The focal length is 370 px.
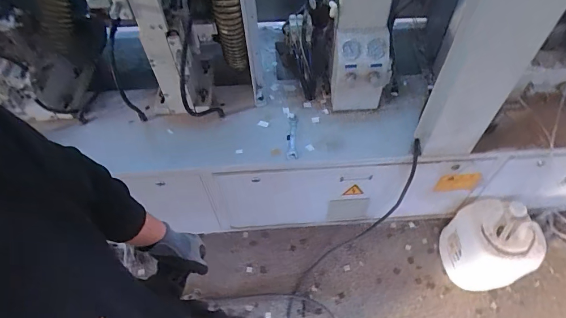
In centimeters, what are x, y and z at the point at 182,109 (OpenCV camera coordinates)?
(-32.4, -15.8, 122.0)

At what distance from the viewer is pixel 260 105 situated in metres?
1.278

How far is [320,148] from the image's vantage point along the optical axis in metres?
1.147

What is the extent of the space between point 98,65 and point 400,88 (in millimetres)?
1005

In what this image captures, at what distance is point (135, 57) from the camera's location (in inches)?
48.57

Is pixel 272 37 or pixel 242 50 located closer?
pixel 242 50

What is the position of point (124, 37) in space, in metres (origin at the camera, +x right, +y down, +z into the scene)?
(-0.487, -0.376, 1.193)

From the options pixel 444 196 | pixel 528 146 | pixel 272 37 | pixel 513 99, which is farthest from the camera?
pixel 272 37

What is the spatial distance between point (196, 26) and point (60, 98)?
0.575m

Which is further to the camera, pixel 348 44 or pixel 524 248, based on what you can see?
pixel 524 248

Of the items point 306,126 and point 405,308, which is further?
point 405,308

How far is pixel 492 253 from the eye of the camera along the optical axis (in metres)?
1.249

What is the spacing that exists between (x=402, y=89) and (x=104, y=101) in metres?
0.995

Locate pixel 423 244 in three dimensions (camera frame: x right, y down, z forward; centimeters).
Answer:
(62.6, 38.0, 157.2)

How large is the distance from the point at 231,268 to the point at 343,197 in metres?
0.589

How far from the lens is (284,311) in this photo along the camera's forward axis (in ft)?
4.689

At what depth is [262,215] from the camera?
54.74 inches

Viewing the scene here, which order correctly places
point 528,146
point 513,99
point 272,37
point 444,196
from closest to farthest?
point 513,99 → point 528,146 → point 444,196 → point 272,37

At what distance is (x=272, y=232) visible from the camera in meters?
1.605

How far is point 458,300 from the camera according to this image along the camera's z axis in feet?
4.690

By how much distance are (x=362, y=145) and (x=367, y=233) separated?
564 mm

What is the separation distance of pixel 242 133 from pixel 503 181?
3.075ft

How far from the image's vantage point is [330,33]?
1.115 metres
